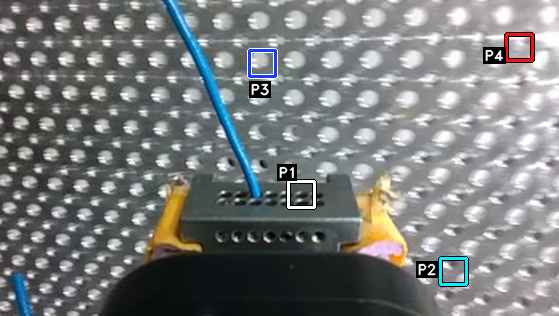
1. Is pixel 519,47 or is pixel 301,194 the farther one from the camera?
pixel 519,47
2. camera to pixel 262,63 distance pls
265 mm
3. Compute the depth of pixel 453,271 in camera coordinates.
271 mm
